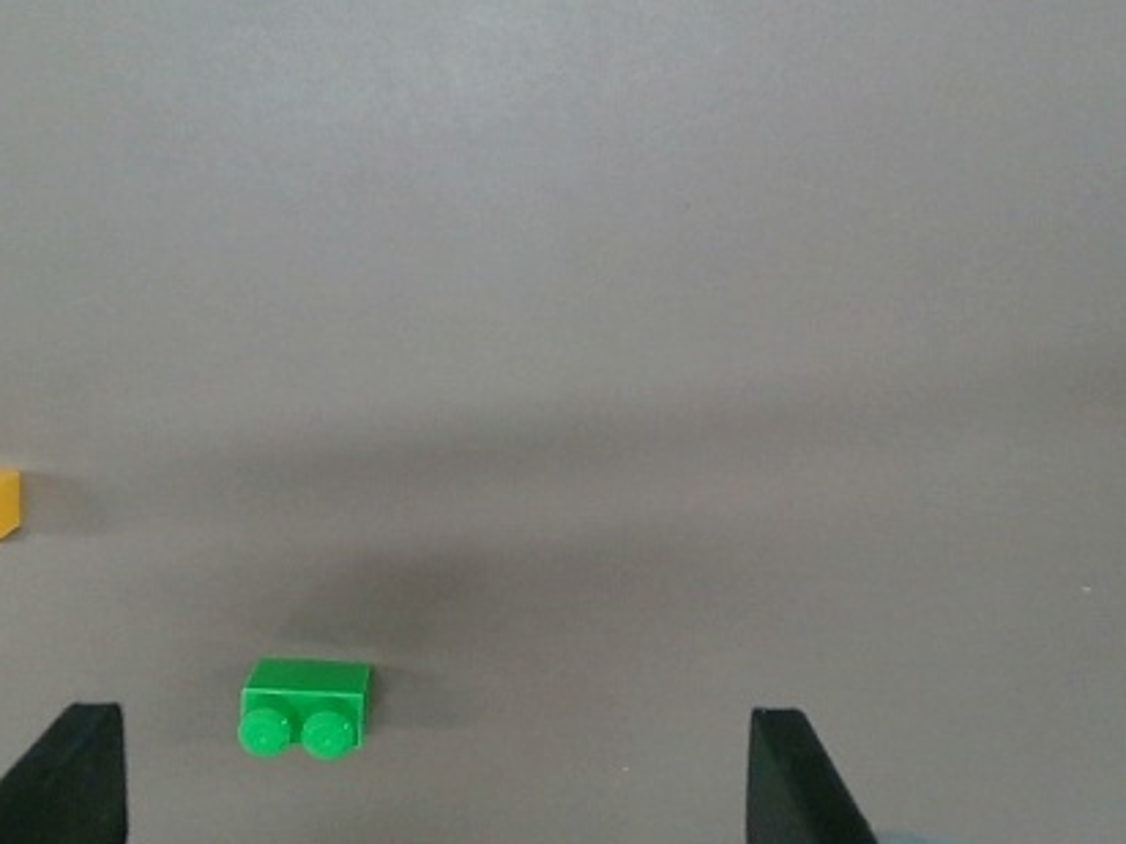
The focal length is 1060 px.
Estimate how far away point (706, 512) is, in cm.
57.8
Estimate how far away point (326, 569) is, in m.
0.576
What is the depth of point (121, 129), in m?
0.543
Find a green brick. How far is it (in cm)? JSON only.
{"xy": [310, 703], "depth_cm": 54.2}
